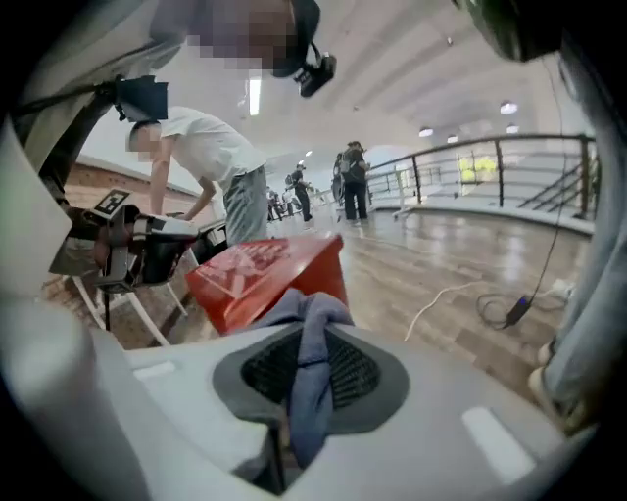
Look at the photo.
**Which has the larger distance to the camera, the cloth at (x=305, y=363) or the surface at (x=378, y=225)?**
surface at (x=378, y=225)

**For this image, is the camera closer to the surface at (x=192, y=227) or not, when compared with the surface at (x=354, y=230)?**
Yes

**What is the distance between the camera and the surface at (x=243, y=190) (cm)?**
67.0

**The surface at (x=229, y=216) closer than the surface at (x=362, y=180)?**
Yes

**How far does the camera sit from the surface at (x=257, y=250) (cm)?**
28.6

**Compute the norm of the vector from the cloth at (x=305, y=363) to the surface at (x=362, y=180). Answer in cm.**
273.6

